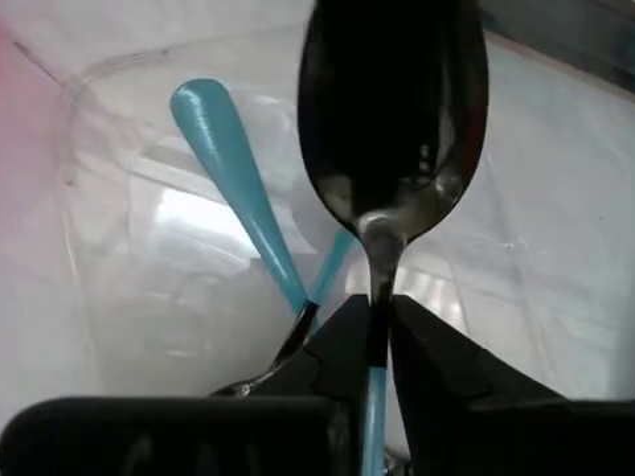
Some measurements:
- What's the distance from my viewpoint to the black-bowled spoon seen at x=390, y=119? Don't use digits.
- eleven centimetres
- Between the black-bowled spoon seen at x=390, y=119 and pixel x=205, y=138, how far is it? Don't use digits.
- eight centimetres
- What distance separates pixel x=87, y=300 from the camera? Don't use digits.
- fifteen centimetres
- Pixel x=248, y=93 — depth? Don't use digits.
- sixteen centimetres
